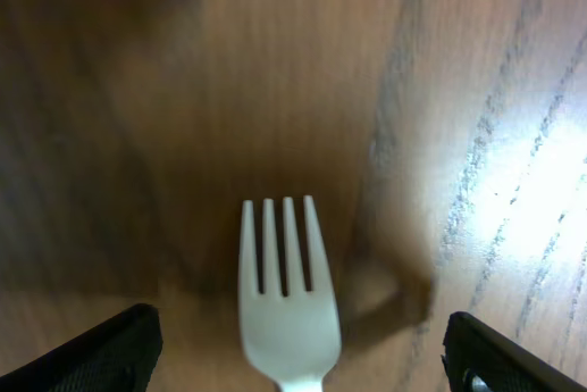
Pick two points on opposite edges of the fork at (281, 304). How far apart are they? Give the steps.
Real size ≈ 2.6 cm
Opposite edges: (239, 309), (334, 299)
Size in the image = √((334 − 239)² + (309 − 299)²) = 96 px
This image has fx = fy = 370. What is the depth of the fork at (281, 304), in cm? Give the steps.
Distance from the camera = focal length × real size / size in the image = 370 × 2.6 / 96 = 10.0 cm
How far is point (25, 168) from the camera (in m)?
0.10
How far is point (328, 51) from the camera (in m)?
0.08
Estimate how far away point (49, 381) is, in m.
0.06
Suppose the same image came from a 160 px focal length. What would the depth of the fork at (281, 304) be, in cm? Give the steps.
Distance from the camera = focal length × real size / size in the image = 160 × 2.6 / 96 = 4.3 cm
